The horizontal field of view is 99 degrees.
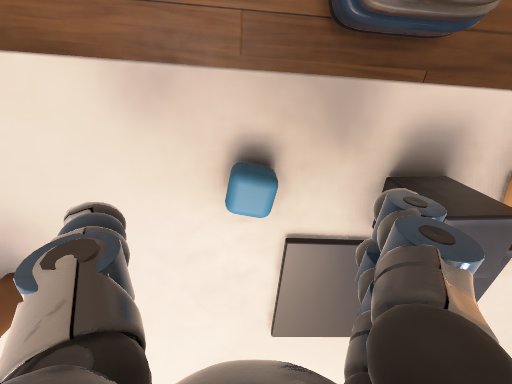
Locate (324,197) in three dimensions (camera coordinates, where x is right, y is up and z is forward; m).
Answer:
(0.057, -0.005, 0.182)

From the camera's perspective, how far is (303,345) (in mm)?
278

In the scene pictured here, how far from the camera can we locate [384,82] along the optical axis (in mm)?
144

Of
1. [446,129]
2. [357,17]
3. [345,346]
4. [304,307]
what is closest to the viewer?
[446,129]

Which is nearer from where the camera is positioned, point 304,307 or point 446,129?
point 446,129

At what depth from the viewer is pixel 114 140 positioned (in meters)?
0.155

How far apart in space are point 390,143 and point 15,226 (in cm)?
30.9

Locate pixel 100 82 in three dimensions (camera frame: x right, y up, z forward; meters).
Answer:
(-0.098, 0.069, 0.139)

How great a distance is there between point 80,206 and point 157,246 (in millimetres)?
110

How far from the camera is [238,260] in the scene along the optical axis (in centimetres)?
21.0

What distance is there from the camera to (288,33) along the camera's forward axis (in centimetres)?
74.9

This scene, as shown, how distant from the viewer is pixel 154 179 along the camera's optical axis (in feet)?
0.556

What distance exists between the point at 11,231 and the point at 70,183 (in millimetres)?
79

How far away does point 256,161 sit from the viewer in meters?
0.166

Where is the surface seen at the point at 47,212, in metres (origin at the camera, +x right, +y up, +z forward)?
(-0.170, -0.017, 0.179)

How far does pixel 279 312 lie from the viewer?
9.23 inches

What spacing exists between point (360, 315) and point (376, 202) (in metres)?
0.051

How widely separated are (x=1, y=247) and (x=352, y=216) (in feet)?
1.016

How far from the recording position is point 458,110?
15.4 centimetres

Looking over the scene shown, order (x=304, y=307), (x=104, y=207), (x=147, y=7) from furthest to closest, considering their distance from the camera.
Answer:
(x=147, y=7), (x=304, y=307), (x=104, y=207)

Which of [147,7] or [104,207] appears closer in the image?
[104,207]

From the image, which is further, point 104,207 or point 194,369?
point 194,369
